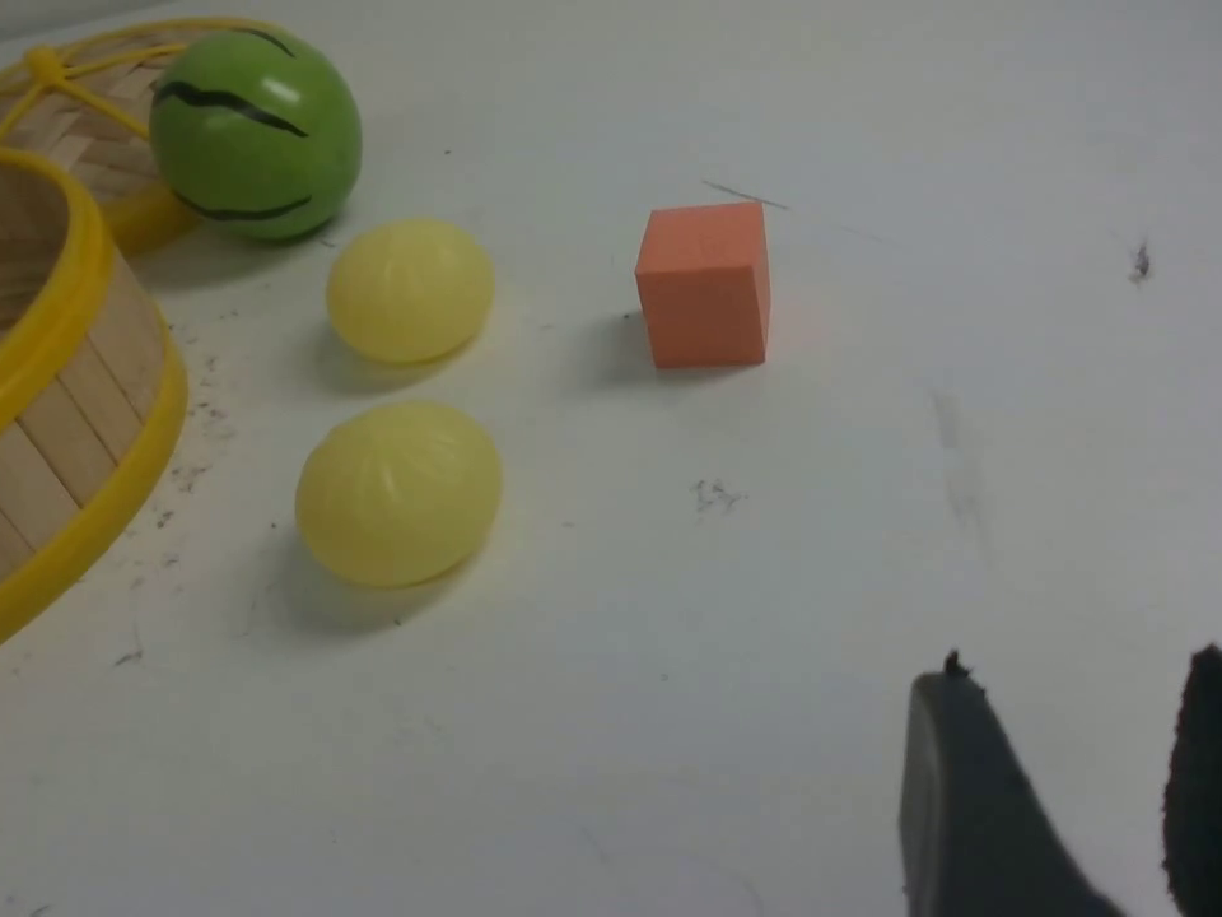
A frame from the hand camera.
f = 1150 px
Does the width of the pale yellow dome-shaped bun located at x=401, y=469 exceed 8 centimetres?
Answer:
no
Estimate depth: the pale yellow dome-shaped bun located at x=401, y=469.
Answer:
roughly 290 millimetres
